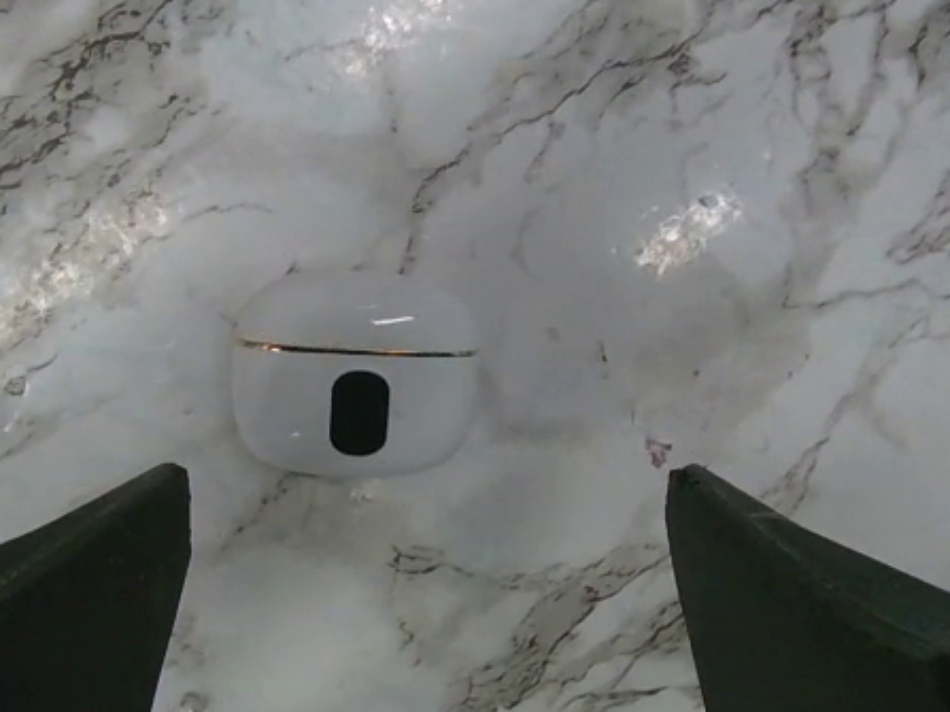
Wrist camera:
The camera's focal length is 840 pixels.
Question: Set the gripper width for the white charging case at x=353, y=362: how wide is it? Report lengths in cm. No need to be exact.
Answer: 5 centimeters

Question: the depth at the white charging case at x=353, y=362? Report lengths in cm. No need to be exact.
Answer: 17 centimeters

